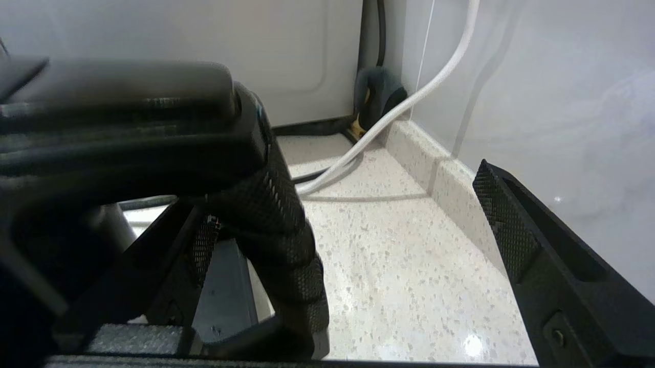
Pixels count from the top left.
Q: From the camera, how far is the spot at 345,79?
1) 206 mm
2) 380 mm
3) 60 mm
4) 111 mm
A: 2)
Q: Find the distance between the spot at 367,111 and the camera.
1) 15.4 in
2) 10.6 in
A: 1)
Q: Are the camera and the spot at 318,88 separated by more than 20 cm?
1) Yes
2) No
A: 1)
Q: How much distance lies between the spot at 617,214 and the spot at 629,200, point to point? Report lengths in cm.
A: 1.1 cm.
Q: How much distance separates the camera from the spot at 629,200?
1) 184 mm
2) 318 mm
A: 1)
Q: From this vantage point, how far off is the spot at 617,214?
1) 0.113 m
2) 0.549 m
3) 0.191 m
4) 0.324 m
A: 3)
